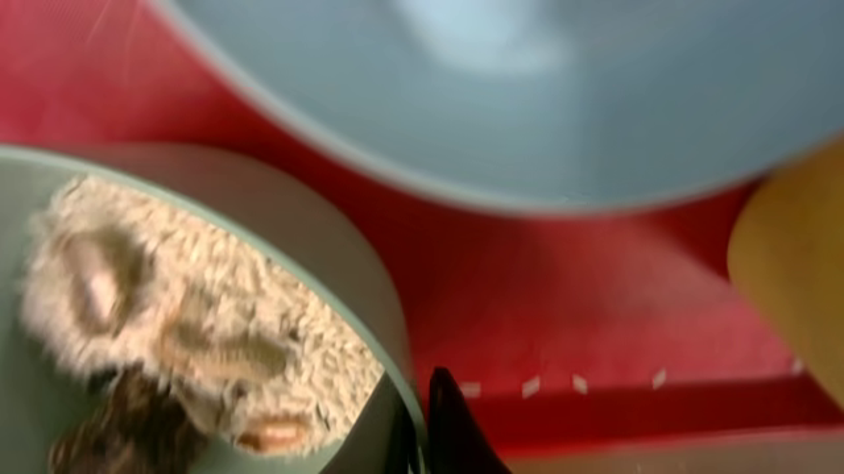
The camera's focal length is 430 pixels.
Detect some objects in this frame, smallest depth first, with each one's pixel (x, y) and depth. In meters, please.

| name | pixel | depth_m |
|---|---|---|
| rice | [329, 374] | 0.103 |
| brown meat piece | [141, 428] | 0.105 |

